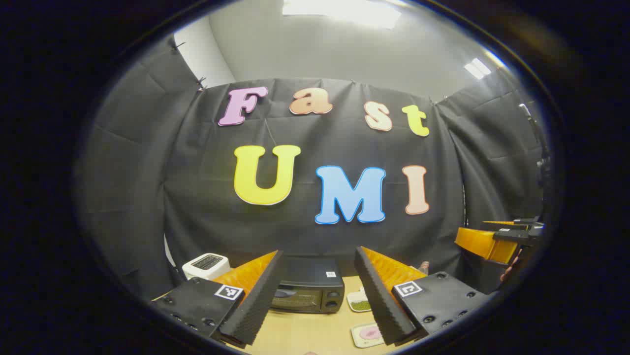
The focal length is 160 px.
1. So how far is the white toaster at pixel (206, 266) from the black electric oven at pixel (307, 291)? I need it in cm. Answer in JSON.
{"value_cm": 42}
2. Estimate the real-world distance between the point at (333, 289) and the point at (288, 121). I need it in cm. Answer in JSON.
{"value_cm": 89}
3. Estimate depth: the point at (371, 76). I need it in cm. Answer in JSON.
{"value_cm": 155}
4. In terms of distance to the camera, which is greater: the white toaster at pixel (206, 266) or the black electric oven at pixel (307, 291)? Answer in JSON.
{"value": "white toaster"}
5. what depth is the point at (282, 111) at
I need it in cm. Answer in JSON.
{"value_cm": 83}
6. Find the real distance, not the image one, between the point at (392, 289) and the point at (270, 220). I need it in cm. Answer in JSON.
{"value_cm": 71}
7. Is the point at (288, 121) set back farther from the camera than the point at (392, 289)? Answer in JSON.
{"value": true}
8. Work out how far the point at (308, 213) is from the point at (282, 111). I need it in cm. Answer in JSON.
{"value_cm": 66}
